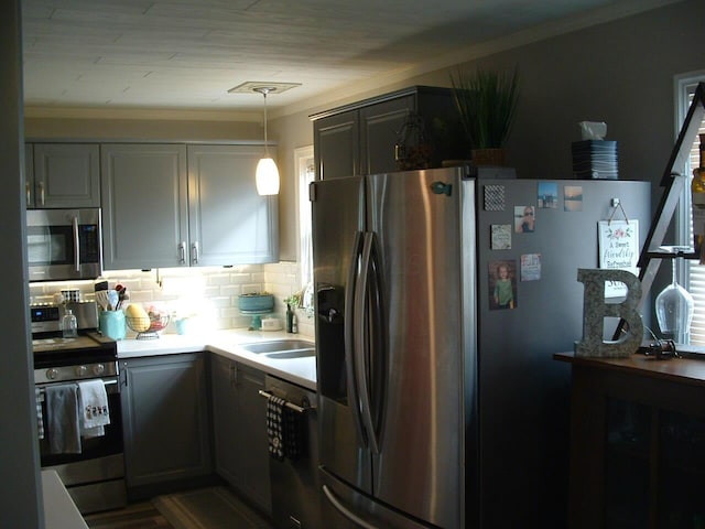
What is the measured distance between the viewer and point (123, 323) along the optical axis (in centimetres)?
501

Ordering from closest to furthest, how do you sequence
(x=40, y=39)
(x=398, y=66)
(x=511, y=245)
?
(x=511, y=245), (x=40, y=39), (x=398, y=66)

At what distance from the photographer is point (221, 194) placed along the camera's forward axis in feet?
17.2

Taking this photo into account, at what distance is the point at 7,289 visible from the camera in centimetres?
106

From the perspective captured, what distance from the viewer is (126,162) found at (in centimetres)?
500

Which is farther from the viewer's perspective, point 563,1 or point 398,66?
point 398,66

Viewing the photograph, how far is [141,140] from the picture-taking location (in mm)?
5012

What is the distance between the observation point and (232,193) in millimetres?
5297

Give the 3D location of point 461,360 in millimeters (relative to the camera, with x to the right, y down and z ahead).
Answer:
(349, 310, 2510)

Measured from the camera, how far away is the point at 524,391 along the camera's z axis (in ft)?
8.67

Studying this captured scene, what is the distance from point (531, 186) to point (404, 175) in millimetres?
430

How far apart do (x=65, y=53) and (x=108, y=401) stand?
209 cm

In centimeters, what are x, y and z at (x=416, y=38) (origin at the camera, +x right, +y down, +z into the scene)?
(28, -97, 334)

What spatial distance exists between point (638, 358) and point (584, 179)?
0.72 meters

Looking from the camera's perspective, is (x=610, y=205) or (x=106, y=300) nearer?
(x=610, y=205)

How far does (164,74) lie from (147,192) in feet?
3.93

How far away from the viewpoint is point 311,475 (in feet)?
11.9

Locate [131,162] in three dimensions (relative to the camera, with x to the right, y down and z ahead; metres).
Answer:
(-1.42, -0.65, 5.01)

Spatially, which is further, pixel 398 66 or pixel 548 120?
pixel 398 66

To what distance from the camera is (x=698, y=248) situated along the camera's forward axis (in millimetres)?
2312

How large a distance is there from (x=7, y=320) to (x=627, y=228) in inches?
90.7

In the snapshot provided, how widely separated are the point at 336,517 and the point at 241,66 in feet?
7.13

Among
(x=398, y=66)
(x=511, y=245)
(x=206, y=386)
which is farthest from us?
(x=206, y=386)
